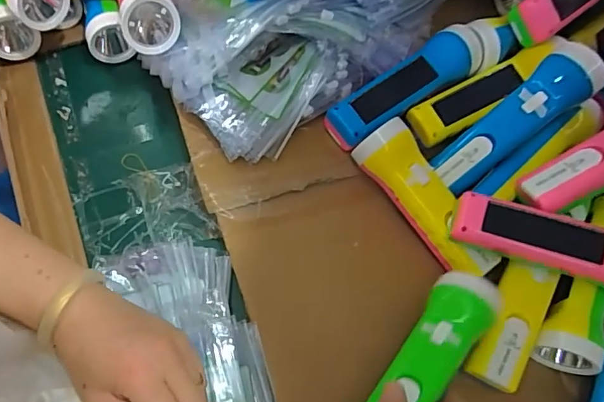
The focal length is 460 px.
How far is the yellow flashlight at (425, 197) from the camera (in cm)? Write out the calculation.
Edges: (371, 133), (485, 275)
True span ≈ 16.6 cm
Span in the image = √((485 − 371)² + (275 − 133)²) = 182 px
Depth = focal length × true span / span in the image = 460 × 16.6 / 182 = 42.0 cm
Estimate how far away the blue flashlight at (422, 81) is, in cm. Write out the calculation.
Edges: (327, 129), (507, 23)
True span ≈ 20.9 cm
Span in the image = √((507 − 327)² + (129 − 23)²) = 209 px
Depth = focal length × true span / span in the image = 460 × 20.9 / 209 = 46.0 cm
